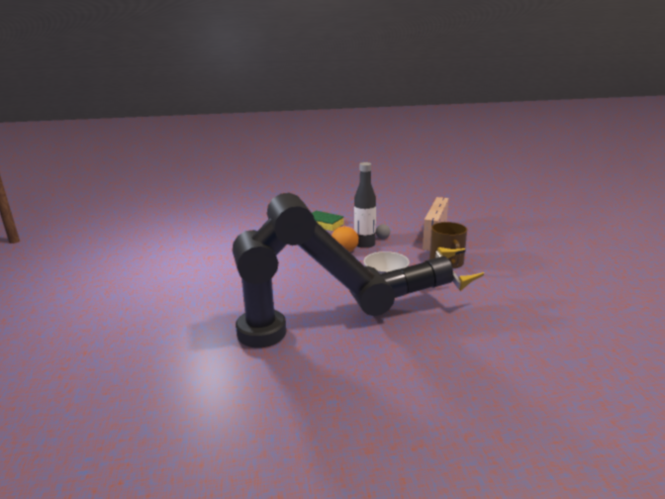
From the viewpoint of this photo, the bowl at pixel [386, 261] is 1.27 metres away.
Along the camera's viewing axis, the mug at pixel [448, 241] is 1.23 metres out.
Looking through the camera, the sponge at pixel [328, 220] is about 1.51 metres away.
